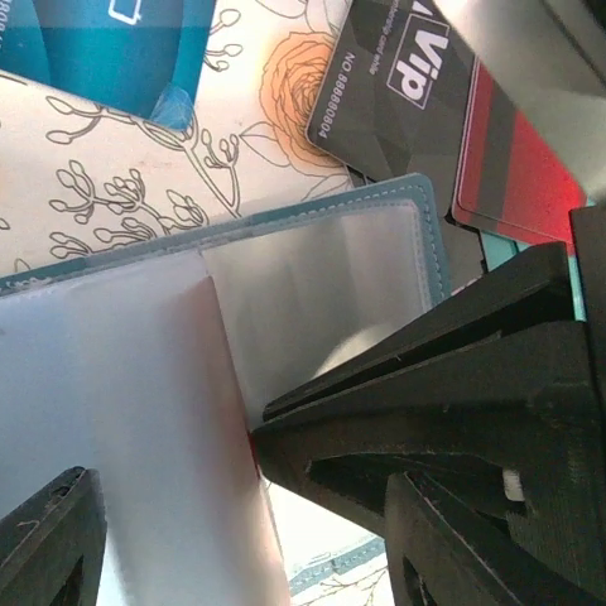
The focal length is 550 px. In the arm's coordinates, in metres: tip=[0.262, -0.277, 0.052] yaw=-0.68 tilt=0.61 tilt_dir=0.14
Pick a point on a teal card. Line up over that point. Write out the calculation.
Teal card: pixel (91, 43)
Spot straight below the gripper: (179, 447)
Error right in the picture ≈ -0.018 m
Error up in the picture ≈ 0.096 m
Picture right, in the arm's axes = (cos(yaw), sin(yaw)) = (cos(-0.68), sin(-0.68)) = (0.778, -0.629)
Picture up, in the arm's axes = (-sin(yaw), cos(yaw)) = (0.629, 0.778)
Move = error right * picture right + error up * picture up = -0.018 * (0.778, -0.629) + 0.096 * (0.629, 0.778) = (0.046, 0.086) m
New position = tip + move = (0.262, -0.277) + (0.046, 0.086) = (0.308, -0.191) m
Length of the move = sqrt(0.046^2 + 0.086^2) = 0.098 m
Lined up already (within 0.02 m)? 0.098 >= 0.02, so no
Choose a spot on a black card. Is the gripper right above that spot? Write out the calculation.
Black card: pixel (393, 89)
Spot straight below the gripper: (179, 447)
Error right in the picture ≈ 0.070 m
Error up in the picture ≈ 0.096 m
Picture right, in the arm's axes = (cos(yaw), sin(yaw)) = (cos(-0.68), sin(-0.68)) = (0.778, -0.629)
Picture up, in the arm's axes = (-sin(yaw), cos(yaw)) = (0.629, 0.778)
Move = error right * picture right + error up * picture up = 0.070 * (0.778, -0.629) + 0.096 * (0.629, 0.778) = (0.115, 0.031) m
New position = tip + move = (0.262, -0.277) + (0.115, 0.031) = (0.377, -0.246) m
Length of the move = sqrt(0.115^2 + 0.031^2) = 0.119 m
Lined up (within 0.02 m)? 0.119 >= 0.02, so no
